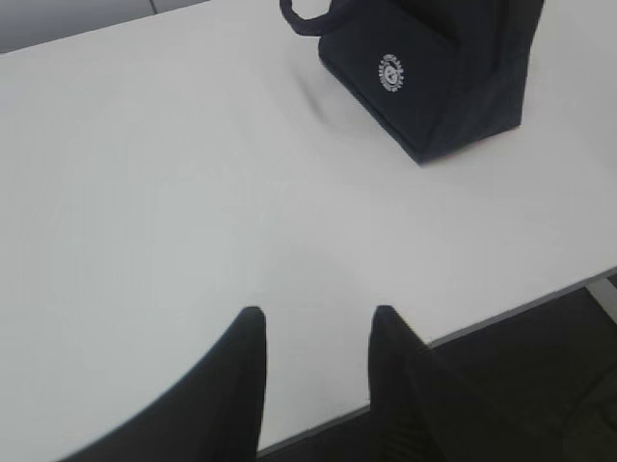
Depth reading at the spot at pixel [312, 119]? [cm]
51.8 centimeters

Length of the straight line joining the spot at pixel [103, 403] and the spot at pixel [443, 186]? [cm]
33.7 centimeters

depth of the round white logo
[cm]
44.6 centimeters

